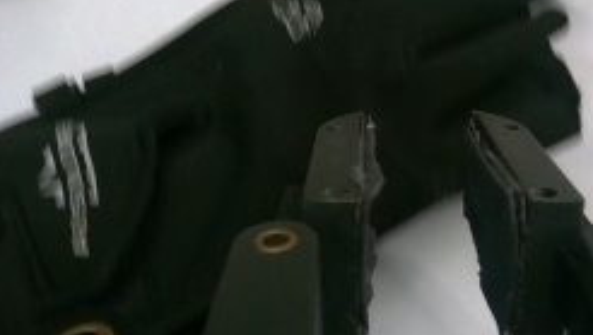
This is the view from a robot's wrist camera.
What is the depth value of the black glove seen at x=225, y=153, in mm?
I'd say 172mm.
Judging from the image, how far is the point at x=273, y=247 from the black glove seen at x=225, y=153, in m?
I get 0.103m.
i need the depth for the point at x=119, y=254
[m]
I'd say 0.155m.
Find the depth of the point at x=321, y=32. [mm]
Maybe 181mm.
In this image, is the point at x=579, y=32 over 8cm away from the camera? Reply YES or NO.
YES
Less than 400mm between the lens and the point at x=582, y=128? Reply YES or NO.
YES
